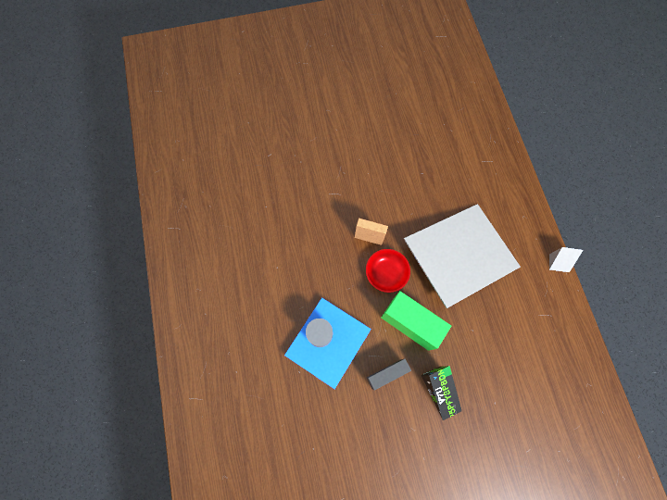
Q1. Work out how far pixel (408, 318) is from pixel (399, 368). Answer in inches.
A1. ~3.6 inches

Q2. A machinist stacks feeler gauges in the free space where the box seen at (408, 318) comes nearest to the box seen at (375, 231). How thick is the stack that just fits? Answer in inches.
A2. ~4.5 inches

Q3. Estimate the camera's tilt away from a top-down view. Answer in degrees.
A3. ~16°

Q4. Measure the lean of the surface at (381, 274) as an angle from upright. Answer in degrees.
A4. ~89°

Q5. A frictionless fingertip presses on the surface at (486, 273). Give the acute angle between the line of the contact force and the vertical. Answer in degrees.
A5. ~12°

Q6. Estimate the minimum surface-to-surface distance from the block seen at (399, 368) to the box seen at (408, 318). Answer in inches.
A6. ~1.8 inches

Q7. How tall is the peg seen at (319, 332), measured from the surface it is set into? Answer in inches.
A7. ~2.1 inches

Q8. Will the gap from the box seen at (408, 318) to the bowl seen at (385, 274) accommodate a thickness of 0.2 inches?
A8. Yep

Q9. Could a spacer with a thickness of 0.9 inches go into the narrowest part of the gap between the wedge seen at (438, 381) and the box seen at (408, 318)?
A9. Yep

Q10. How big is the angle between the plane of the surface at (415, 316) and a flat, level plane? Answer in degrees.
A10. ~0°

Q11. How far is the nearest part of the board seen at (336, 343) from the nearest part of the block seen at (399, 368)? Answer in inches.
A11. ~1.6 inches

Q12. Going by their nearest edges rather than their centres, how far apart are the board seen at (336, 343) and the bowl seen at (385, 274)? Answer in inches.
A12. ~2.9 inches

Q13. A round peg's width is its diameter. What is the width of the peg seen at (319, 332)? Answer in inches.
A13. ~2.0 inches

